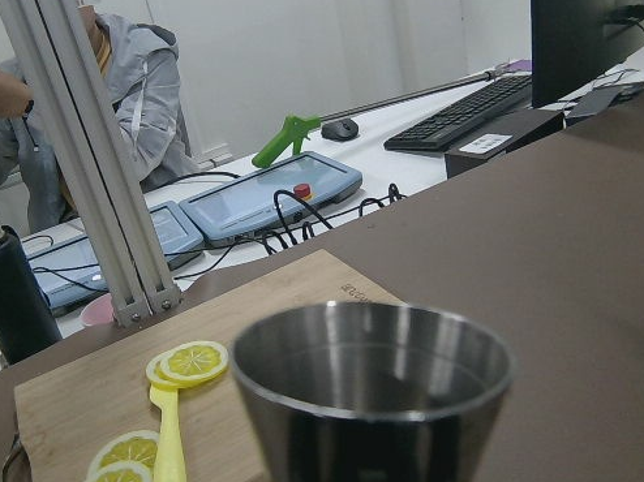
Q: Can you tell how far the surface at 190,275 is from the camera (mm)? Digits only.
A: 930
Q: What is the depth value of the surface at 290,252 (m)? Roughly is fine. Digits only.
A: 0.71
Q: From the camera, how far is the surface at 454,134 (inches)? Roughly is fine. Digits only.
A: 47
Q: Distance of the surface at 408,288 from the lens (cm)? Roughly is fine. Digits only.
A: 60
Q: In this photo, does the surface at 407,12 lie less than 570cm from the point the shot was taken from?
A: Yes
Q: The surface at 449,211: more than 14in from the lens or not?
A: Yes
